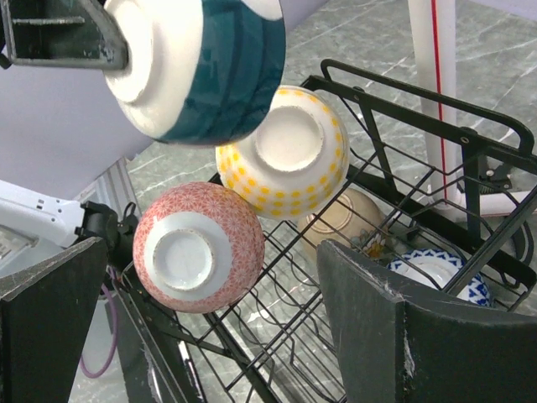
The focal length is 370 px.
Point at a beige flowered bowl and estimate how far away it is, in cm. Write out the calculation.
Pixel: (342, 222)
Endpoints: (310, 226), (382, 222)
Apparent span = sqrt((382 - 310)^2 + (226 - 222)^2) = 72 px
Physical span: about 8.7 cm
Distance from the camera = focal length * physical span / apparent span = 370 * 8.7 / 72 = 44.7 cm
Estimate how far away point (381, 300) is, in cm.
8.8
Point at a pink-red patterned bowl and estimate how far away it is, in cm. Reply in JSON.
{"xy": [199, 243], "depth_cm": 27.1}
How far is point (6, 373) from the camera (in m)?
0.082
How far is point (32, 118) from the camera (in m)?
0.747
